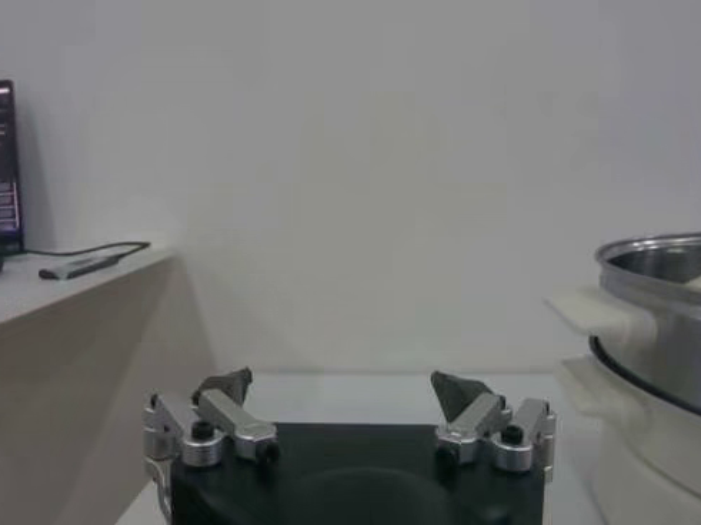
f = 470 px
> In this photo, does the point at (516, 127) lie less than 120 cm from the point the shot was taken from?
Yes.
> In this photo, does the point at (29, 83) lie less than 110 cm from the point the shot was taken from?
Yes.
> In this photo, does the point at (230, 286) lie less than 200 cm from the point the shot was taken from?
Yes.
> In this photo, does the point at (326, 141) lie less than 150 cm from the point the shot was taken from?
Yes.
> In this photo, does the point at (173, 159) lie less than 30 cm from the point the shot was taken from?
No.
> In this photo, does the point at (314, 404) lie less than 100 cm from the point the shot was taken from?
Yes.
